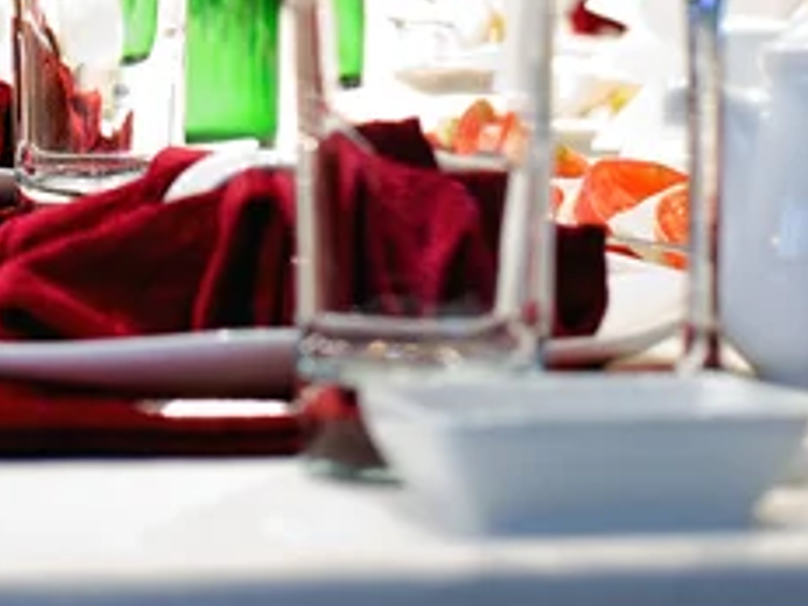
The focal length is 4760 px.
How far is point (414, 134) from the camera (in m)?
1.142
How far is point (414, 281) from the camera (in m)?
1.121
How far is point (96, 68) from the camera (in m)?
1.501
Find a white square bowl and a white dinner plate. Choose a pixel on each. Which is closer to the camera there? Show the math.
White square bowl: pixel (585, 450), depth ≈ 103.3 cm
White dinner plate: pixel (96, 366), depth ≈ 116.9 cm
Depths: 103.3 < 116.9
Closer: white square bowl
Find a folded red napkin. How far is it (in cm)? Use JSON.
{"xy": [253, 246], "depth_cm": 121.8}
